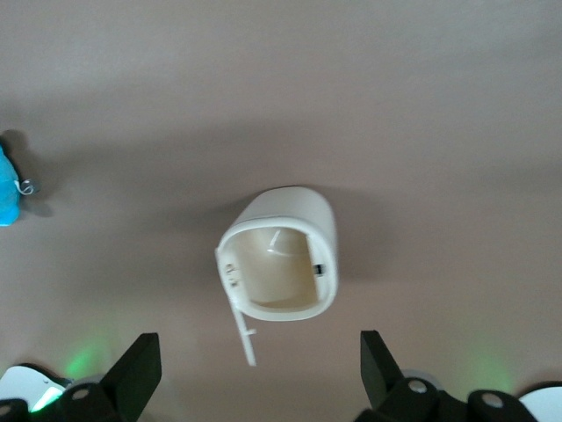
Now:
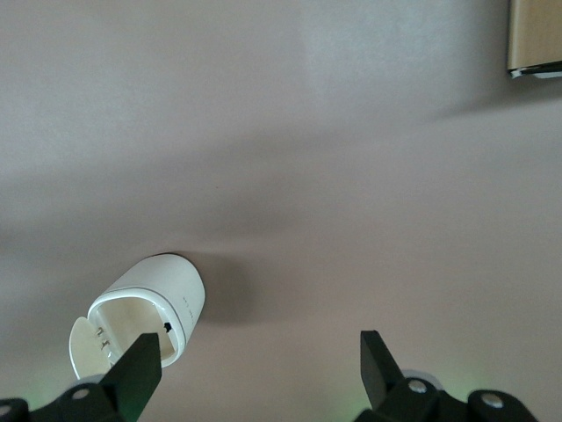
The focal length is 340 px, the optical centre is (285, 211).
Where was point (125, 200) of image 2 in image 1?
[253, 113]
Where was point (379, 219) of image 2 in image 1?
out of view
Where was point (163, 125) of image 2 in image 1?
[323, 12]
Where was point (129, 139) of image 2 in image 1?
[273, 30]
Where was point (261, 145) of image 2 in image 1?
[451, 45]
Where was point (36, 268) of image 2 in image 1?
[132, 195]
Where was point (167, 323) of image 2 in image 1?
[319, 265]
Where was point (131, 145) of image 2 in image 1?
[274, 39]
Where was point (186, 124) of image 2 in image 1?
[354, 11]
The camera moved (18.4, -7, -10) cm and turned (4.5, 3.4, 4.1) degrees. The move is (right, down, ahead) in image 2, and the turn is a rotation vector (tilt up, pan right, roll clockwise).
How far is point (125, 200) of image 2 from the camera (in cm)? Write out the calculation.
Match in image 1: (253, 113)
Lens distortion: small
With the camera's turn undone = (253, 113) rotated by (-4.5, -3.4, -4.1) degrees = (227, 144)
Parallax in x = 227 - 125 = 102 px
Pixels from centre = 227 - 285 = -58 px
Depth = (focal length * move right - pixels from centre * move ahead) / parallax = (340 * 18.4 - (-58) * (-10)) / 102 = (6256 - 580) / 102 = 5676 / 102 = 55.6 cm
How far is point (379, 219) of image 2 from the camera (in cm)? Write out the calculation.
Match in image 1: out of view, so can't triangulate
Estimated depth ~ 52.1 cm
